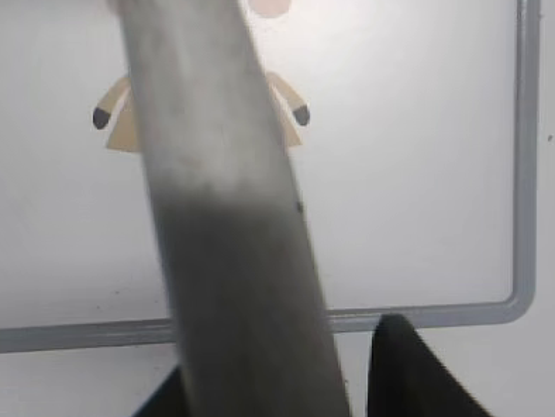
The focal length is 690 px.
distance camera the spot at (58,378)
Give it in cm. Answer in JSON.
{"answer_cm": 23.4}

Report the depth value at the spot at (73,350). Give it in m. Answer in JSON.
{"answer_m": 0.233}

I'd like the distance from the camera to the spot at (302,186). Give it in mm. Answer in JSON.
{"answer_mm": 222}

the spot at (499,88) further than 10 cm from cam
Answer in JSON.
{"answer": true}

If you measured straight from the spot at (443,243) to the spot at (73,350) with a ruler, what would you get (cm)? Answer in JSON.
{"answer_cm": 12.7}

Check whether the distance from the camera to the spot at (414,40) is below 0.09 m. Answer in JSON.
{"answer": false}

